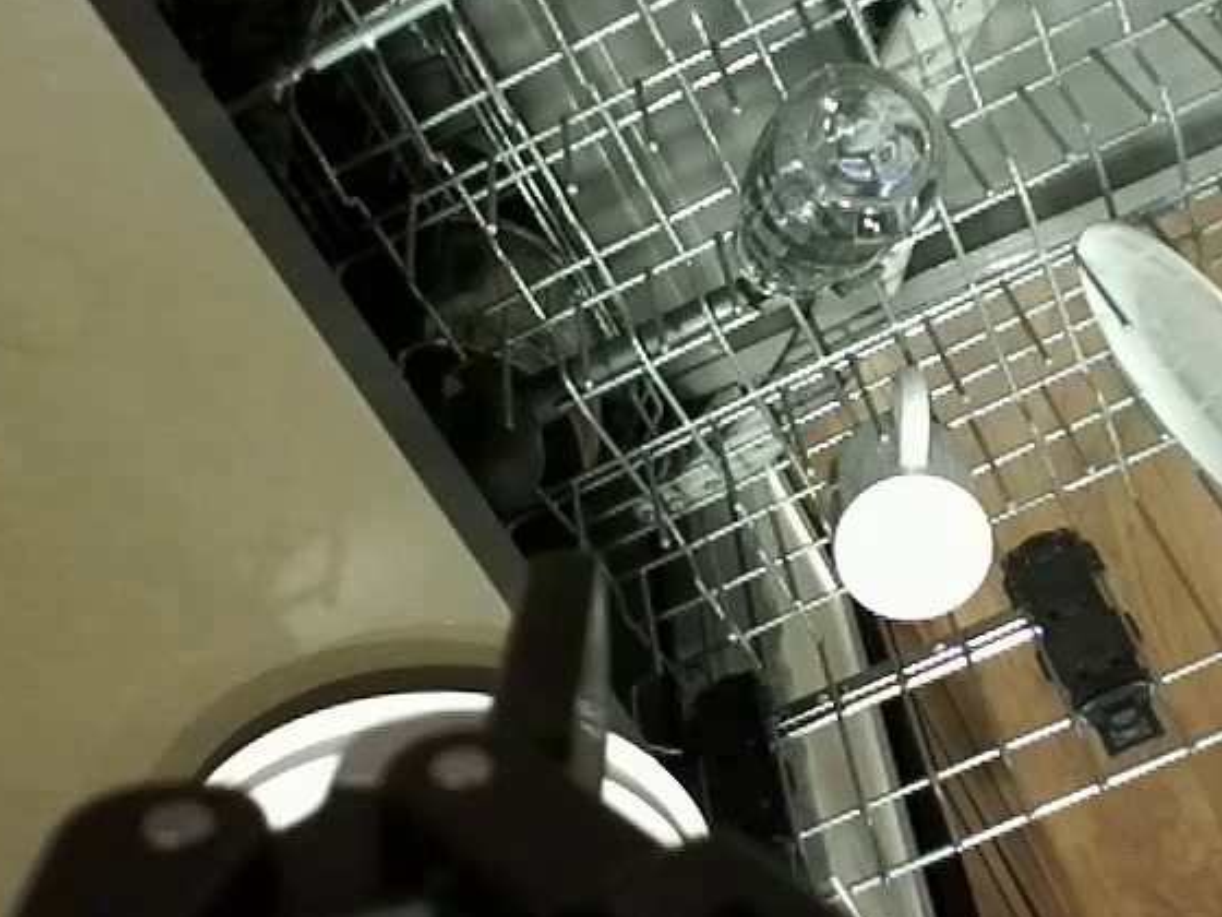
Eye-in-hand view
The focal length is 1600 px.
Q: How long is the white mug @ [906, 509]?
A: 10.6 centimeters
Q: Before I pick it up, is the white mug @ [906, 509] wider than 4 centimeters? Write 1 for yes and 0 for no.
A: 1
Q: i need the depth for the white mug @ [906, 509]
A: 81.0 centimeters
